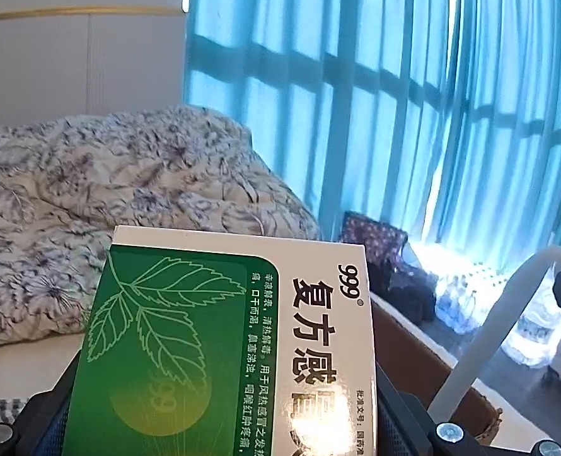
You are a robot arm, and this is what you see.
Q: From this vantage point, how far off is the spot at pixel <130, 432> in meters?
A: Its depth is about 0.07m.
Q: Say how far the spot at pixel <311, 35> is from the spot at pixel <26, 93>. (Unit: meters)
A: ~1.14m
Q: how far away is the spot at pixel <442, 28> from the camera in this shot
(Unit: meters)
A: I'd estimate 1.87m.
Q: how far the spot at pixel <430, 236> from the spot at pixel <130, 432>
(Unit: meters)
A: approx 2.51m
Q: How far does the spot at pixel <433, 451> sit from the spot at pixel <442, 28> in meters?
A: Just about 2.34m.
